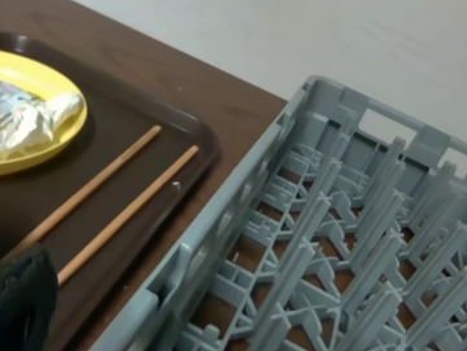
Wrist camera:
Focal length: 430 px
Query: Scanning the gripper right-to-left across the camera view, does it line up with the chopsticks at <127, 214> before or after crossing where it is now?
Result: after
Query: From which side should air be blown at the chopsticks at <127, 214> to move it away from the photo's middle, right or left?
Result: right
